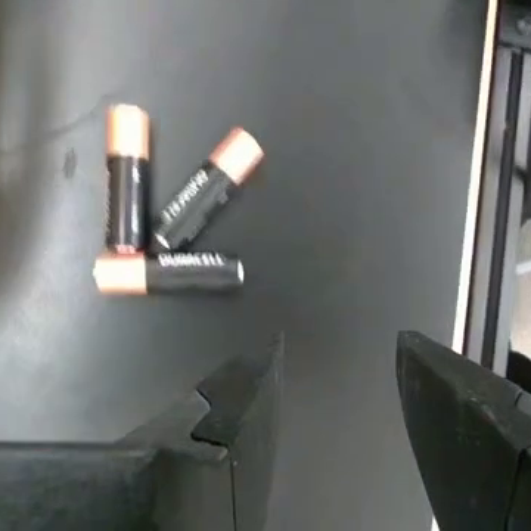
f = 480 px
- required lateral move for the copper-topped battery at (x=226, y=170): Left.
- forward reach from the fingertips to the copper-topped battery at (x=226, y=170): 84 millimetres.
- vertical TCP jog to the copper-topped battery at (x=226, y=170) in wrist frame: Up 30 millimetres.
